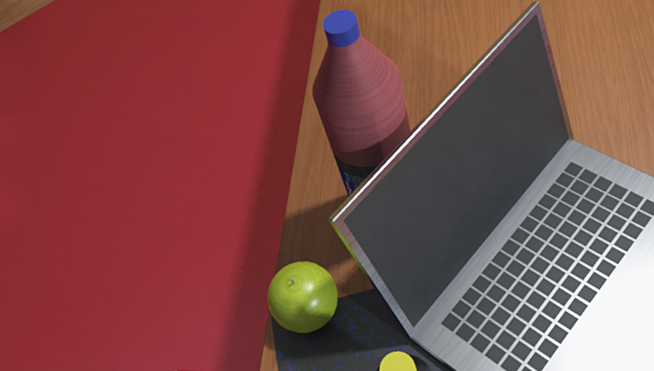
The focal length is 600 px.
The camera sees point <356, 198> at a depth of 55.1cm.
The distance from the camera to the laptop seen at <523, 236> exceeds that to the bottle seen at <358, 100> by 14.3cm.
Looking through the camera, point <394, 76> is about 57.1cm away.
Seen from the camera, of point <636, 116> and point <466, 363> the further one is point <636, 116>.
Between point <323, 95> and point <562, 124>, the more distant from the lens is point <562, 124>.
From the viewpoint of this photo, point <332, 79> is 55.4cm away.
